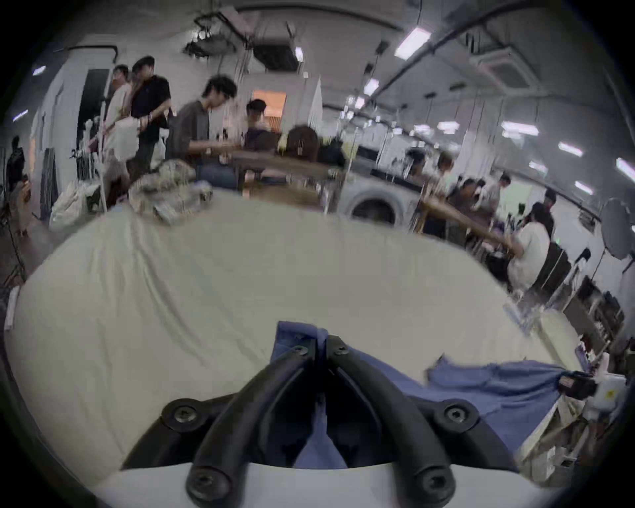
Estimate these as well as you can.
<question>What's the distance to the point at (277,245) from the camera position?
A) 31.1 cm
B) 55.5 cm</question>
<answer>B</answer>
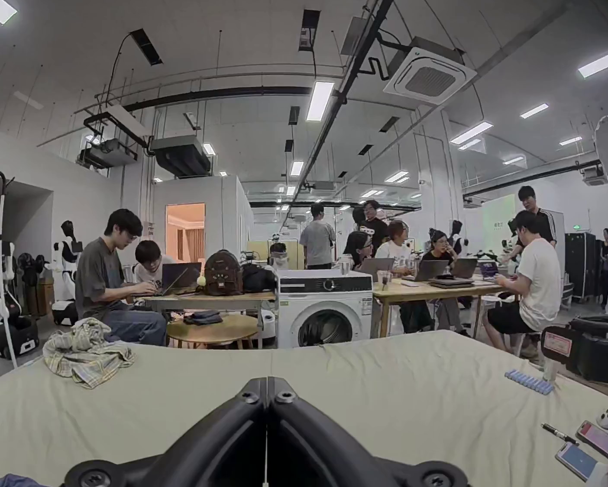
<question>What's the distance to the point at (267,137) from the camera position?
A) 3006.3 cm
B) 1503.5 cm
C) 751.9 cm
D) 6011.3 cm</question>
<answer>C</answer>
